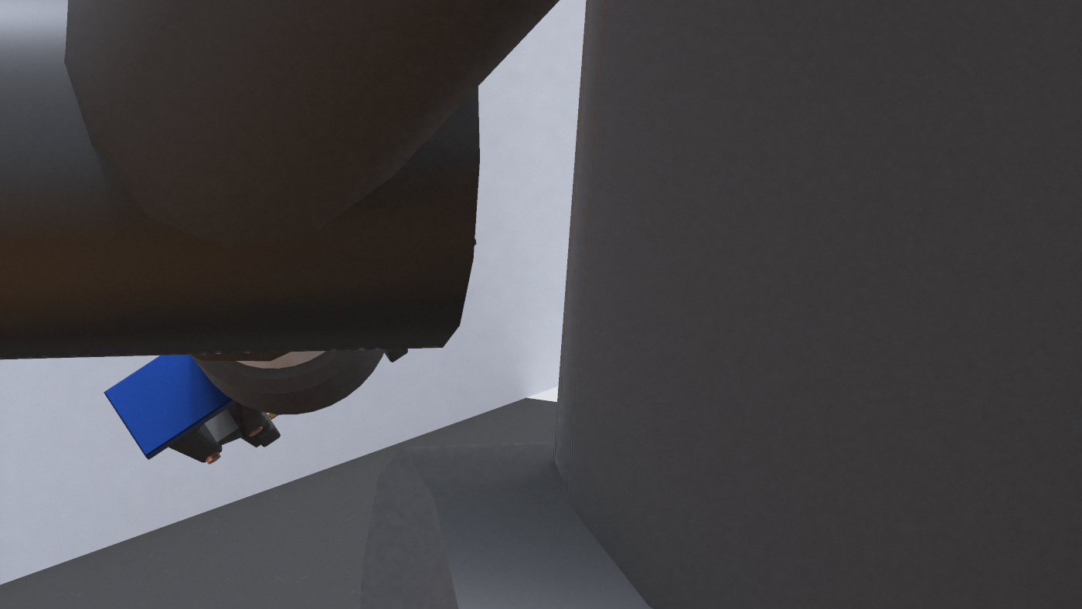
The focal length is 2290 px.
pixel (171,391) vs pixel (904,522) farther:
pixel (171,391)
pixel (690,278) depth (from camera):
222 millimeters
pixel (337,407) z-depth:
4448 millimeters
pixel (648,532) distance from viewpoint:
234 millimeters
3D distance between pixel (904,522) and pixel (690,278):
31 millimeters
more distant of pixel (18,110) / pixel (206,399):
pixel (206,399)
